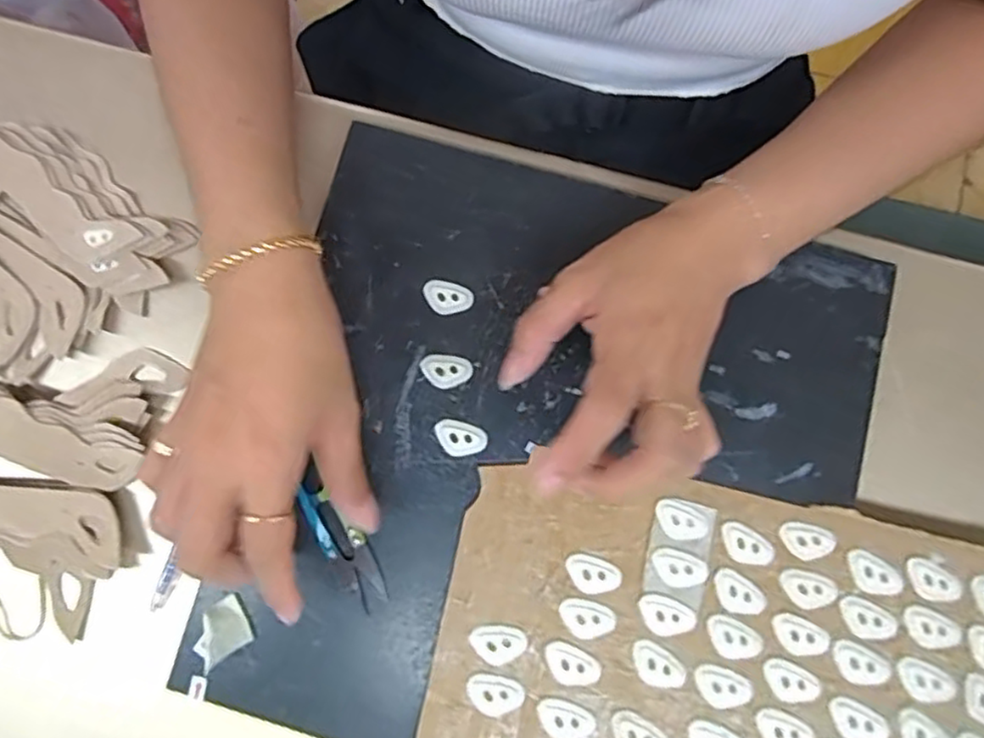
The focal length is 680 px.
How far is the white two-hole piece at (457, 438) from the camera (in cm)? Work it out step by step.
Edges: (436, 438), (487, 439)
Physical span ≈ 2.6 cm
Span in the image = √((487 − 436)² + (439 − 438)²) = 51 px
Depth = focal length × physical span / span in the image = 680 × 2.6 / 51 = 34.7 cm
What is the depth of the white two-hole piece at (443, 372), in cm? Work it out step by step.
Edges: (419, 367), (473, 372)
Physical span ≈ 2.8 cm
Span in the image = √((473 − 419)² + (372 − 367)²) = 54 px
Depth = focal length × physical span / span in the image = 680 × 2.8 / 54 = 35.3 cm
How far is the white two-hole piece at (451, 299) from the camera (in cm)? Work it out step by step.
Edges: (423, 297), (474, 297)
Physical span ≈ 2.7 cm
Span in the image = 474 − 423 = 51 px
Depth = focal length × physical span / span in the image = 680 × 2.7 / 51 = 36.0 cm
